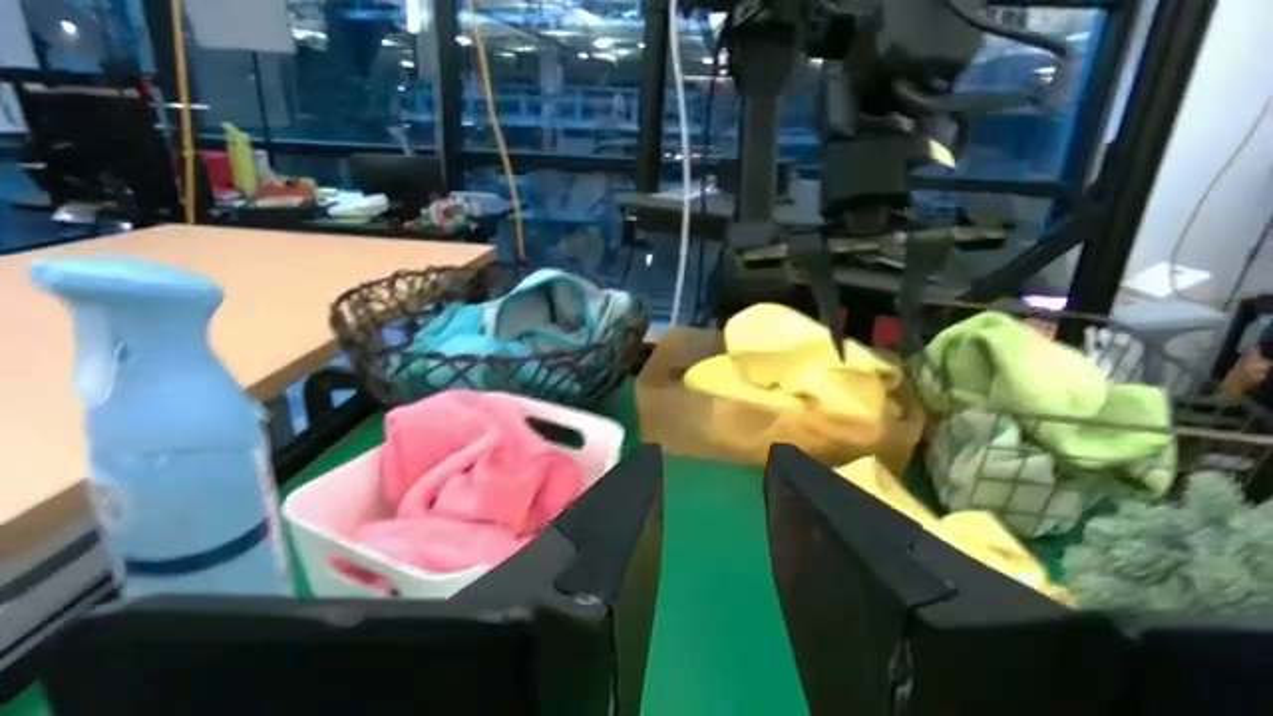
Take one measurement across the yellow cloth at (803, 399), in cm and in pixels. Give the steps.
Real span ~ 16.2 cm
Edge pixels: (721, 356), (878, 439)
Apparent span = sqrt((878 - 721)**2 + (439 - 356)**2) = 178 px
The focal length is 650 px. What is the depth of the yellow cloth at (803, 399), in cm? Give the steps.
Distance from the camera = focal length * real span / apparent span = 650 * 16.2 / 178 = 59.2 cm
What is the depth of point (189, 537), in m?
0.246
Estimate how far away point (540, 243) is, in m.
3.485
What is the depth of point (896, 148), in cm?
40.7
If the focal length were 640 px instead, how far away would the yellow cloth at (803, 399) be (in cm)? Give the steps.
Distance from the camera = focal length * real span / apparent span = 640 * 16.2 / 178 = 58.2 cm
